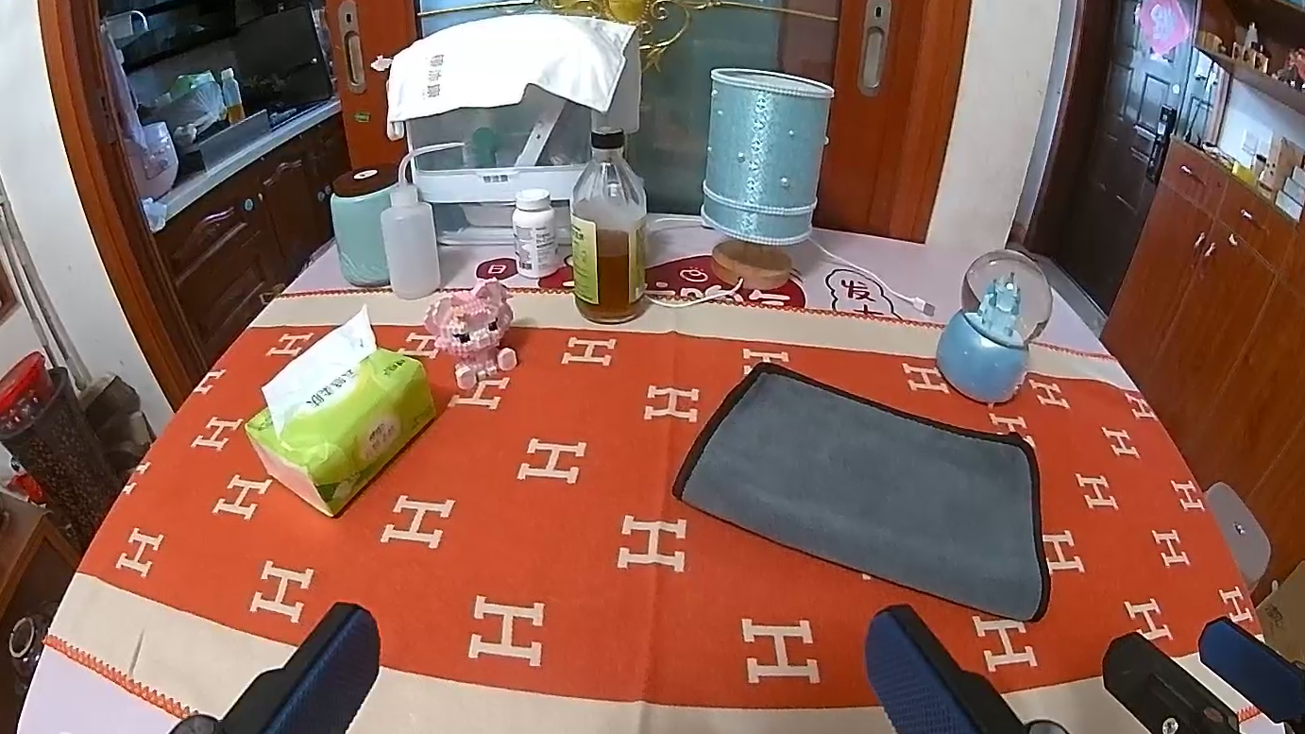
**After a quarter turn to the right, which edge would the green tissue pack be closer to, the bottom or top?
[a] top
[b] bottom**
[a]

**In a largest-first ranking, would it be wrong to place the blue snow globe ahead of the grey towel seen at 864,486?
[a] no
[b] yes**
[b]

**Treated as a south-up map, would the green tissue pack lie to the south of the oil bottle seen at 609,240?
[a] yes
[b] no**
[b]

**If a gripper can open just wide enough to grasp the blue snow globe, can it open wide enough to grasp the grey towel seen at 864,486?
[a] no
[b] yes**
[a]

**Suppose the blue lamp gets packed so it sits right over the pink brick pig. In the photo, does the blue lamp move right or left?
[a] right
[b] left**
[b]

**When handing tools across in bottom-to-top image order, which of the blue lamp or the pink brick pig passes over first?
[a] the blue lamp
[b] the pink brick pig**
[b]

